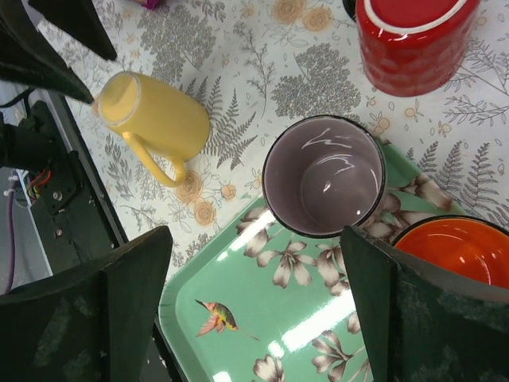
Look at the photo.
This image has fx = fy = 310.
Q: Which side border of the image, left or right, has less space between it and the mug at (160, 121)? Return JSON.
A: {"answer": "left"}
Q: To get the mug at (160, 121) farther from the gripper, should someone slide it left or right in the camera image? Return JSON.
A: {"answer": "left"}
